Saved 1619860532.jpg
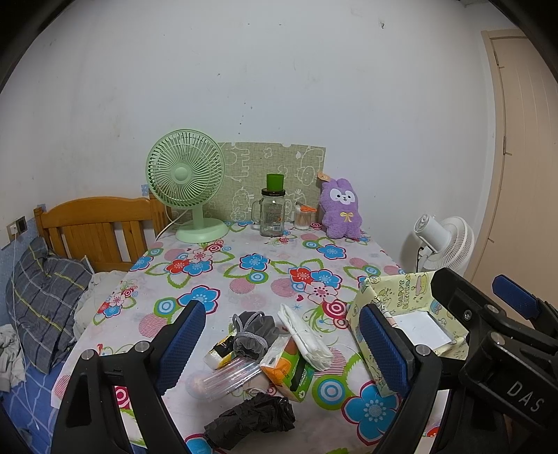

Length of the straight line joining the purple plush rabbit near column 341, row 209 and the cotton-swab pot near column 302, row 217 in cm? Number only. 13.2
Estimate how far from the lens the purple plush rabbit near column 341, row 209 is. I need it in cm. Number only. 67.7
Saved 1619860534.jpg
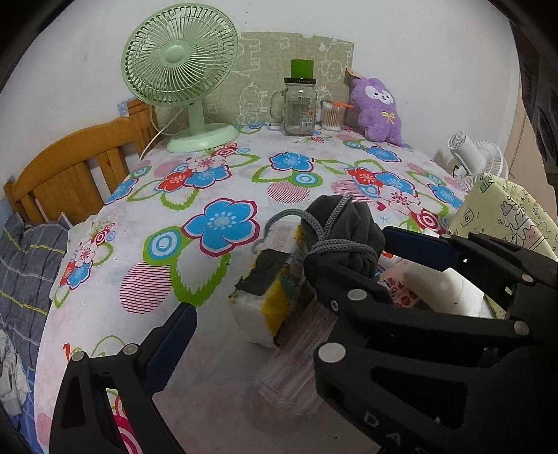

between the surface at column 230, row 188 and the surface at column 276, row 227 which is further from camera surface at column 230, row 188
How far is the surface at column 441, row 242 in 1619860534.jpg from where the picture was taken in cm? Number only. 9.9
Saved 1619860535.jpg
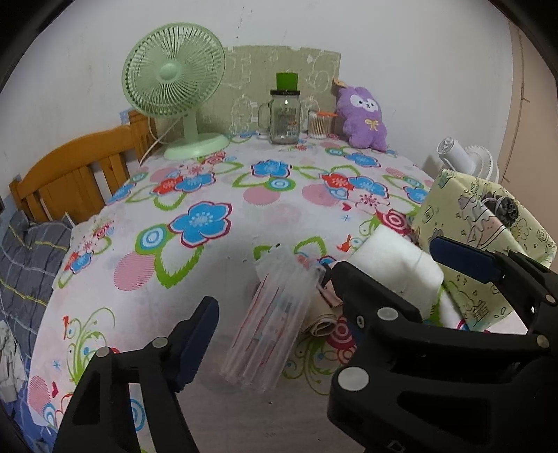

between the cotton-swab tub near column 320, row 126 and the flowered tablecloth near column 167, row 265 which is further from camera cotton-swab tub
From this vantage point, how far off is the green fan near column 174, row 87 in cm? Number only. 29.3
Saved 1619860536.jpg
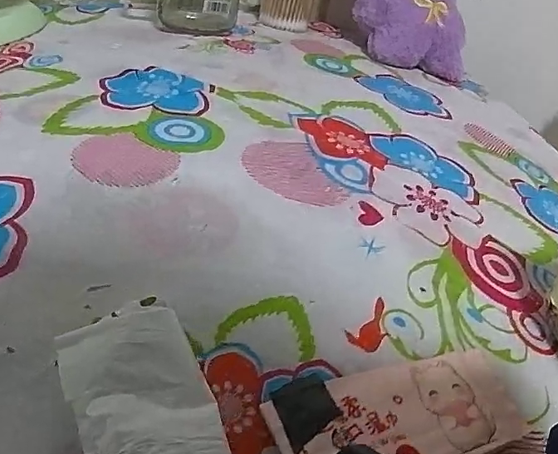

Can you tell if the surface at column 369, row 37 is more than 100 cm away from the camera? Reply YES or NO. NO.
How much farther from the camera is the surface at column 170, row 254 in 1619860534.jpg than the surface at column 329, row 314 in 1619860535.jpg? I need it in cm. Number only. 4.0
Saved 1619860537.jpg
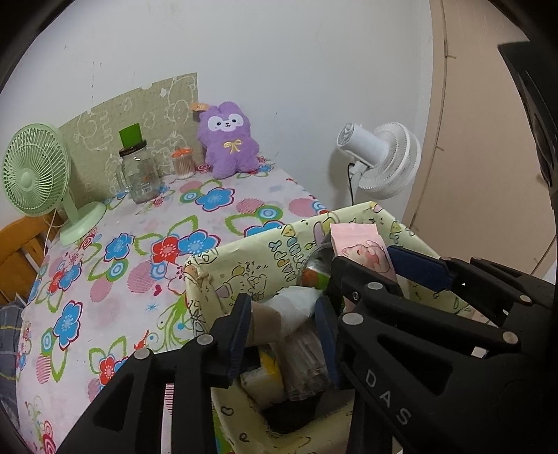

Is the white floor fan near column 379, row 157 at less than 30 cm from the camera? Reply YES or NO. NO.
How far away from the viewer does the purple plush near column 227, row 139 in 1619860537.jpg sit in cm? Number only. 46.2
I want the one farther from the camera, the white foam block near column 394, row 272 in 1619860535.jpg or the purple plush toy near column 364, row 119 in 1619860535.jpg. purple plush toy
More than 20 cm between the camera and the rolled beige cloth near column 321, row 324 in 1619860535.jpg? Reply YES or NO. NO.
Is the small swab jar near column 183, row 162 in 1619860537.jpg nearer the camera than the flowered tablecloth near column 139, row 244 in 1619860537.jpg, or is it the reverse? flowered tablecloth
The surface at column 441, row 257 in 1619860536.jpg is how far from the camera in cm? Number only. 24.3
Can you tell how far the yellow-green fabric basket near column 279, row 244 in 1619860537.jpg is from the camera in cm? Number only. 18.5
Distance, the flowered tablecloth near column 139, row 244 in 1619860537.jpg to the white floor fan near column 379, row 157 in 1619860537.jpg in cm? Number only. 70.1
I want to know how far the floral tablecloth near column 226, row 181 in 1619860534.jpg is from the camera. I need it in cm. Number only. 29.3
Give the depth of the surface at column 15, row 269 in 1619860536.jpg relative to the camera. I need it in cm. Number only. 17.2
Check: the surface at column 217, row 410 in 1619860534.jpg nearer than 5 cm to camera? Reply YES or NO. NO.
